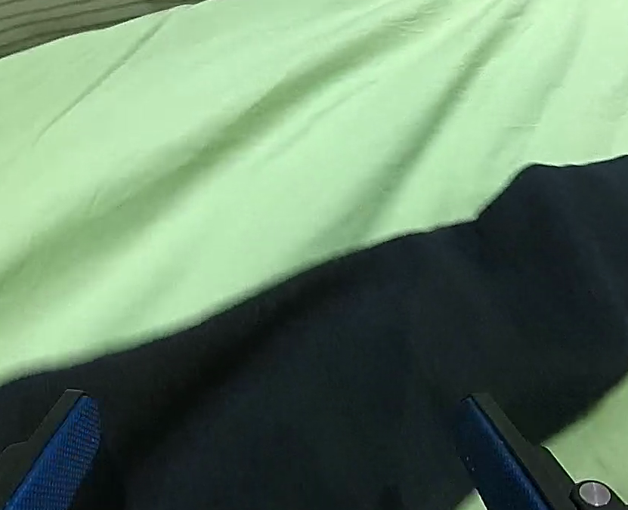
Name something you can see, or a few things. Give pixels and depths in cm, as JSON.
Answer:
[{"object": "green bedsheet", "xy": [210, 136], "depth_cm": 21.4}]

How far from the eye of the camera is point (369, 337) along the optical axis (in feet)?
0.587

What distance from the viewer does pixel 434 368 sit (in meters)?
0.176

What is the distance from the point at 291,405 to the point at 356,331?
0.039 m

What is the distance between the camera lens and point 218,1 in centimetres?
26.2

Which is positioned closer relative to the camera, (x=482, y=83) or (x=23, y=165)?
(x=23, y=165)

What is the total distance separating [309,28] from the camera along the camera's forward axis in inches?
10.30

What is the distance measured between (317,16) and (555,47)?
210 millimetres

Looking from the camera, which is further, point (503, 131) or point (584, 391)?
point (503, 131)

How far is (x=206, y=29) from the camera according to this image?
249 mm

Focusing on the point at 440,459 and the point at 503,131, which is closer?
the point at 440,459

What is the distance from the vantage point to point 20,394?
0.471 ft

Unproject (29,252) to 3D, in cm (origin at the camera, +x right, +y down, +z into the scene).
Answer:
(-12.2, -0.1, 17.3)

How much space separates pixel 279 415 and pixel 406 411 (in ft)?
0.158

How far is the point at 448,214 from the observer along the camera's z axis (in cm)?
22.2

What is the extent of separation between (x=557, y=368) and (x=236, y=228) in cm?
15.4

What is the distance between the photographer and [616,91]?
324mm

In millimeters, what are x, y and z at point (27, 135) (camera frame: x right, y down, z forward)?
(-144, -62, 198)
